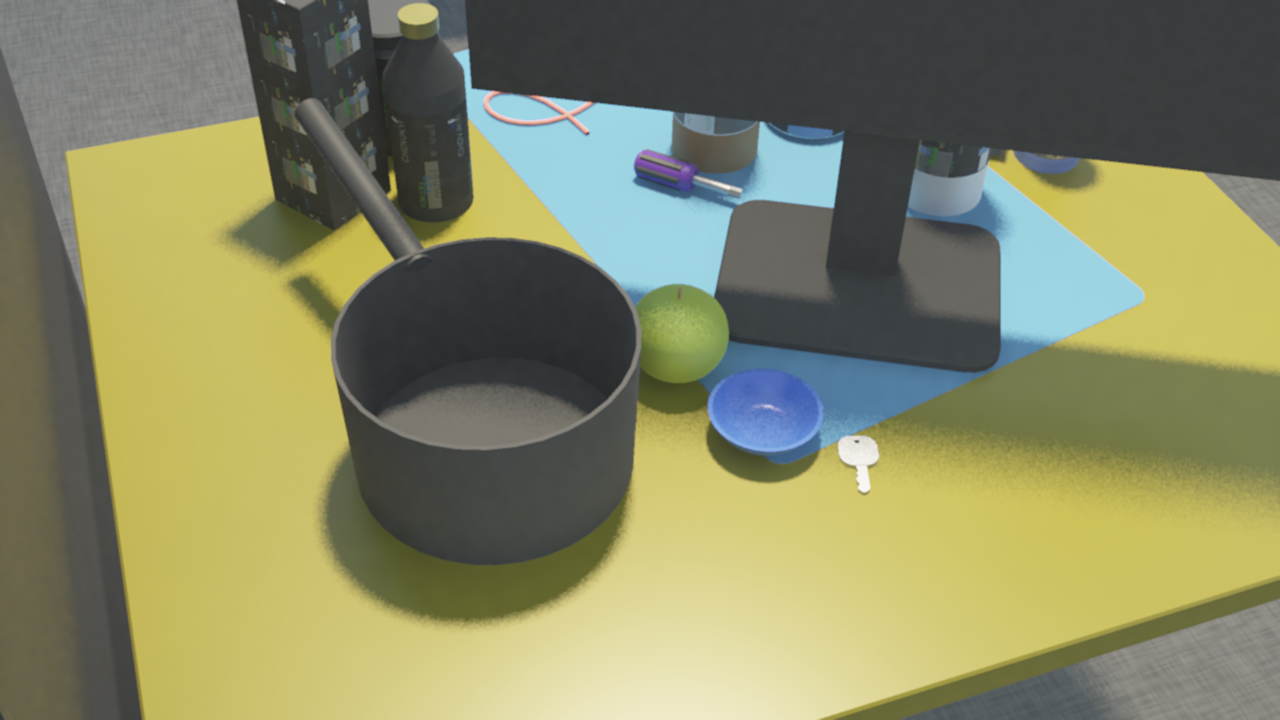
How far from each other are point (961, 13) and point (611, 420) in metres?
0.361

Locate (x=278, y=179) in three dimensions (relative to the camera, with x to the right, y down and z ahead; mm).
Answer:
(-297, -148, 1220)

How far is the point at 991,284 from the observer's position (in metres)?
1.166

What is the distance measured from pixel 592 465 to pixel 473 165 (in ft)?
1.399

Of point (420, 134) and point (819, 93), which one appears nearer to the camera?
point (819, 93)

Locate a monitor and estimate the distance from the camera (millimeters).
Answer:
(889, 101), 1050 millimeters

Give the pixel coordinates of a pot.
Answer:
(481, 382)

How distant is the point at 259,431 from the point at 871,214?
481 mm

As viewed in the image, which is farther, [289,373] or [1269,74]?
[289,373]

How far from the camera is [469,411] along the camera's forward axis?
3.497 ft

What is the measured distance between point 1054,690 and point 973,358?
81.6 cm

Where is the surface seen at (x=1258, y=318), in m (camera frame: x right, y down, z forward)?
(0.482, -0.032, 1.159)

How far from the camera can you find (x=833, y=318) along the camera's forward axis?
113.4cm

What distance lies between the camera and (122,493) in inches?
39.78

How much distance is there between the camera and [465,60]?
139.7cm

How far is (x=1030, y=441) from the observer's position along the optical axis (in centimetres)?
106.0

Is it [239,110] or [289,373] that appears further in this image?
[239,110]

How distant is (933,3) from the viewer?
992 millimetres

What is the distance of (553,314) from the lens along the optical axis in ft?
3.499
